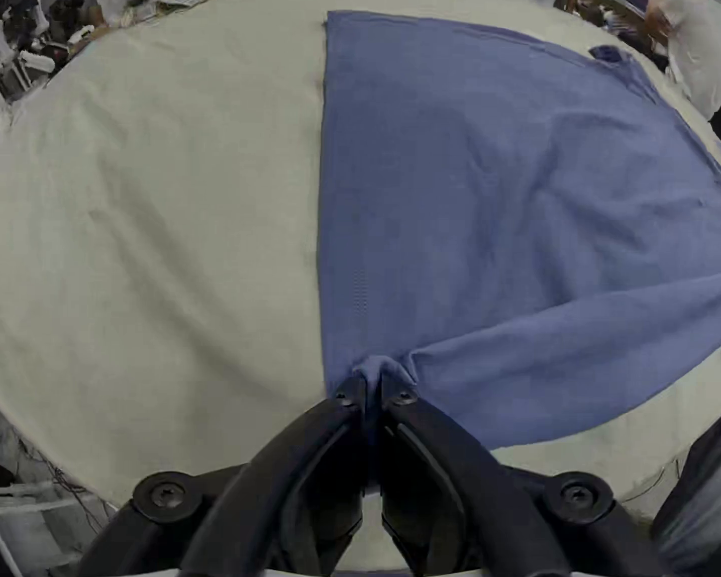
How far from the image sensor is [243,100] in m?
0.175

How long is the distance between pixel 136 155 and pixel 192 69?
125 millimetres

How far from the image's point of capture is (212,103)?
0.575 feet

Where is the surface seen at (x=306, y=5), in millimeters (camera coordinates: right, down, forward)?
(-83, -402, 268)

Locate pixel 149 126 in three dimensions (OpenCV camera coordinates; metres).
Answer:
(-0.177, -0.127, 0.168)

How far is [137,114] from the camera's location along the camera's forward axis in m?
0.174

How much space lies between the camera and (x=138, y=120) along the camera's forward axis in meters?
0.171

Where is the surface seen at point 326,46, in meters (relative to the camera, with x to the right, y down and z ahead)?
(-0.035, -0.230, 0.206)

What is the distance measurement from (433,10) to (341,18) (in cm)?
15.8

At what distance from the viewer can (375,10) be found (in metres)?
0.256

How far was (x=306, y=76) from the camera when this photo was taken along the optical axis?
7.35 inches

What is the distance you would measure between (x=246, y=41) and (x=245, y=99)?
132 mm

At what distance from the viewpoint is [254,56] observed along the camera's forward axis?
200 millimetres

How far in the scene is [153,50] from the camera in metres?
0.229

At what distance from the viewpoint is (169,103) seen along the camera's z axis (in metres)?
0.178
